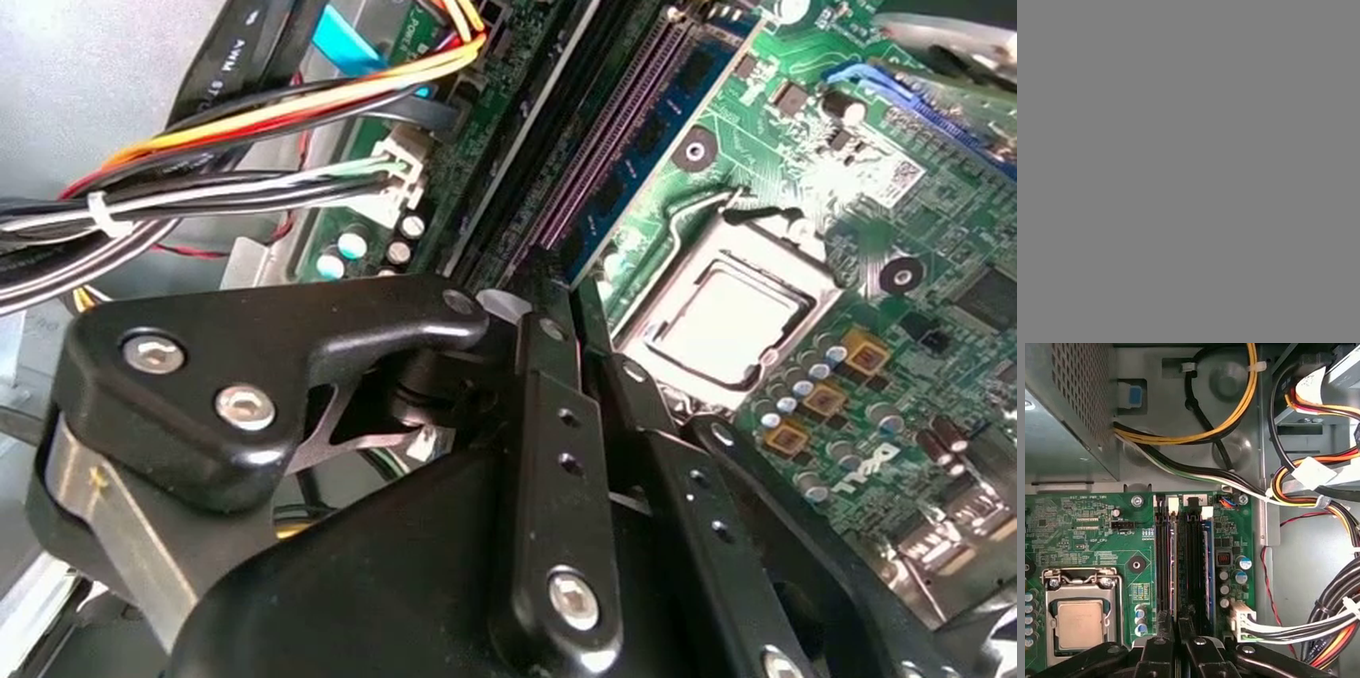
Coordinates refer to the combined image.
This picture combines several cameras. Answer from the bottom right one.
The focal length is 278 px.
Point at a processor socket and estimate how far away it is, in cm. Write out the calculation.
Pixel: (1078, 621)
Edge pixels: (1046, 617), (1122, 613)
Size in pixels = √((1122 − 1046)² + (617 − 613)²) = 76 px
Actual size ≈ 5.0 cm
Depth = focal length × actual size ÷ size in pixels = 278 × 5.0 ÷ 76 = 18.3 cm
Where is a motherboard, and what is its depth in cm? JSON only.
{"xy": [1075, 532], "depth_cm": 18.8}
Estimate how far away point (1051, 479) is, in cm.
18.0
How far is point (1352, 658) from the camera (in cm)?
21.1
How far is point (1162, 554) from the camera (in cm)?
17.1
